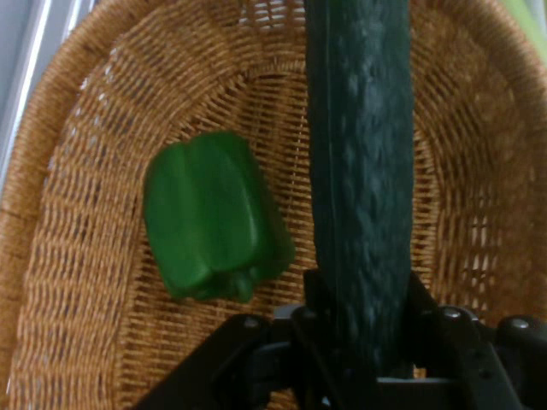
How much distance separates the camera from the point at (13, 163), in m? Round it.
Somewhere near 0.25 m.
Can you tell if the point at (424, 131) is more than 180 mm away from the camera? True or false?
true
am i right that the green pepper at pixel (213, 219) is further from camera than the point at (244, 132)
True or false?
false
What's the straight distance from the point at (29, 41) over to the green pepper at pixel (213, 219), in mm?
Close to 207 mm.
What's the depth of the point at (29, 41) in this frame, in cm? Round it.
Around 36 cm.
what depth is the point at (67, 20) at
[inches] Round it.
The point at (67, 20) sits about 14 in away.
